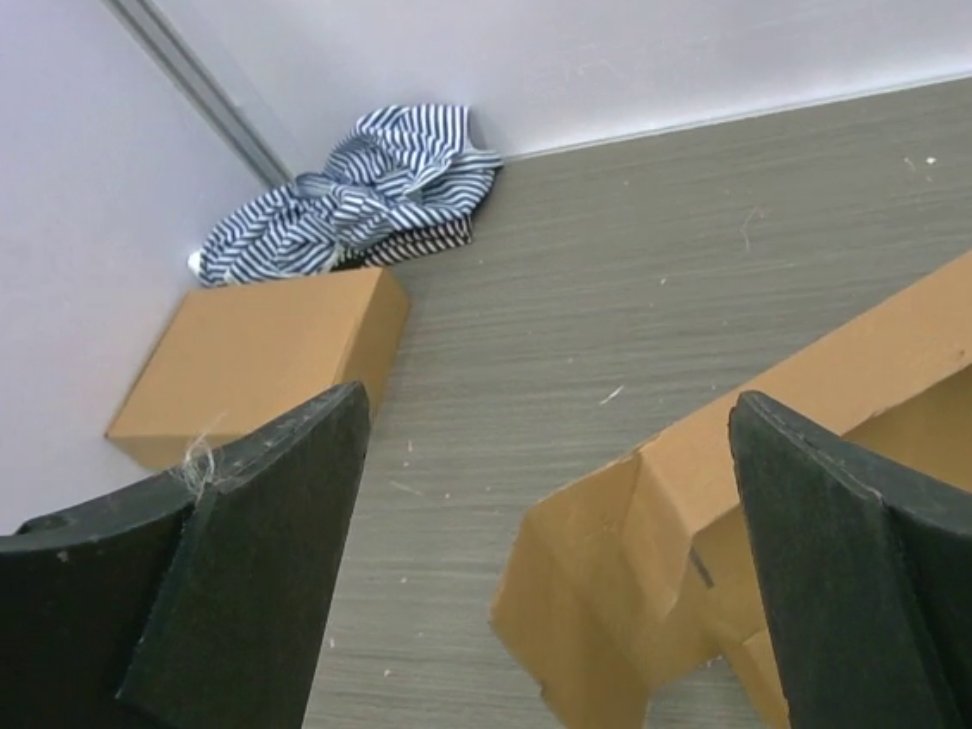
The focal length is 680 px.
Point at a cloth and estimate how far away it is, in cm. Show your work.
Position in the image: (400, 186)
Endpoints: (243, 205), (497, 171)
Span in the image = √((497 - 243)² + (205 - 171)²) = 256 px
True span ≈ 29.8 cm
Depth = focal length · true span / span in the image = 680 · 29.8 / 256 = 79.2 cm
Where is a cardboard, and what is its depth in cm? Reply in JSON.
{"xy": [629, 586], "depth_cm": 37.5}
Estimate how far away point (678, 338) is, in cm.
57.6
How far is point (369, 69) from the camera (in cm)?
75.6
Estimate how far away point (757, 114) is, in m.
0.71
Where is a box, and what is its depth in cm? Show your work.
Position in the image: (243, 354)
Endpoints: (129, 393), (405, 317)
Span in the image = √((405 - 129)² + (393 - 317)²) = 286 px
True span ≈ 28.9 cm
Depth = focal length · true span / span in the image = 680 · 28.9 / 286 = 68.7 cm
